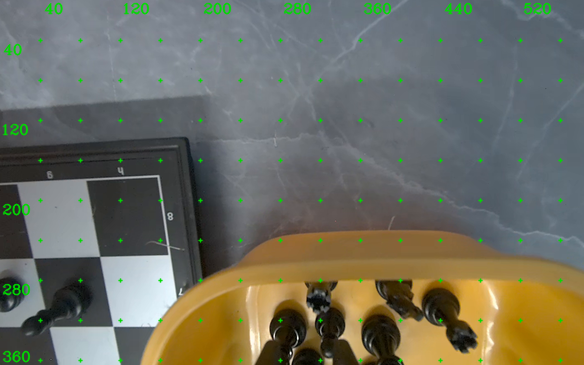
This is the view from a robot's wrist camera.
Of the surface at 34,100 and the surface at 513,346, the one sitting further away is the surface at 34,100.
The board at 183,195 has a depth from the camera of 12.9 cm.
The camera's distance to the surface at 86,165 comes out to 13.4 cm.
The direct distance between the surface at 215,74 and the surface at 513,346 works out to 19.0 cm.
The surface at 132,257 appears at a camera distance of 13.7 cm.
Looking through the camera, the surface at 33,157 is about 13.5 cm away.
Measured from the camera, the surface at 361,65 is 13.1 cm away.
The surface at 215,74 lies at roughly 14.0 cm from the camera.
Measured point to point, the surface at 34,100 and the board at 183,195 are 10.0 cm apart.
